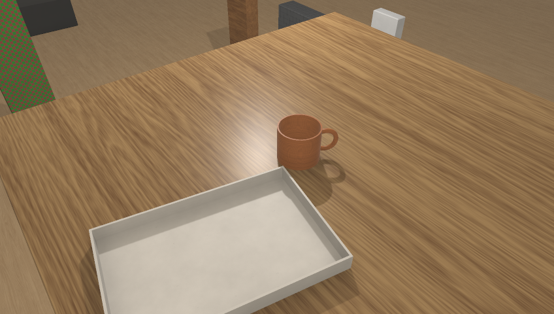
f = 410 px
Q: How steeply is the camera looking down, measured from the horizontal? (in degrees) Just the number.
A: 40
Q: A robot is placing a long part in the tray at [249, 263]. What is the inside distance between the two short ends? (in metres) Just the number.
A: 0.356
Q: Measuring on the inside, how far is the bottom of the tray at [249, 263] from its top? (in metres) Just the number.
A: 0.027
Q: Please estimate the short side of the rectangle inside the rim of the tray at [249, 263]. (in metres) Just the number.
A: 0.232
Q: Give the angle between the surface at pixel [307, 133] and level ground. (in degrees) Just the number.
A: 90
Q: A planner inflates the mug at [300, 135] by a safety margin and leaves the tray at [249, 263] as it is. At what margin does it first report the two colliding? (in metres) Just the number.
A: 0.029
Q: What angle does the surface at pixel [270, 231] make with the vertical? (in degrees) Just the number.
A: 90
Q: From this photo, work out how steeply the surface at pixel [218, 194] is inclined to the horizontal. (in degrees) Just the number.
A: 90
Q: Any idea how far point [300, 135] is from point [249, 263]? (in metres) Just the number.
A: 0.334
